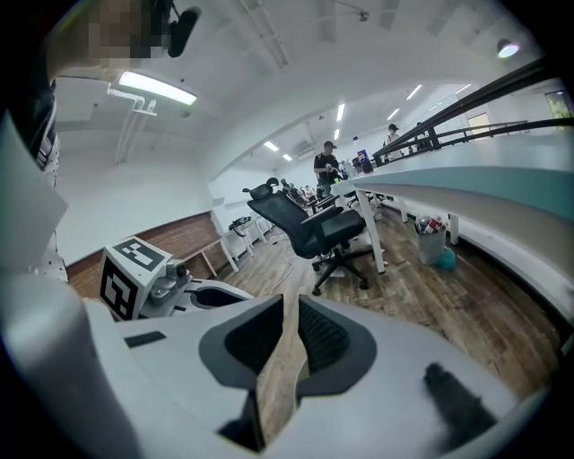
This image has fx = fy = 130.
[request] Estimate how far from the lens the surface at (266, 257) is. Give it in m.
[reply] 2.578
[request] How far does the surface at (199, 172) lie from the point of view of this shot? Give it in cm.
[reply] 282.8
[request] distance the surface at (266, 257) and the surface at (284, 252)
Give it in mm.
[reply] 398
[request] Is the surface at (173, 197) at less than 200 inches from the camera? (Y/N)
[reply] Y
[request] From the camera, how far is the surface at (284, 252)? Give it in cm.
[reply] 246.2
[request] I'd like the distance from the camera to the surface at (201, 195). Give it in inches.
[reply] 108.7
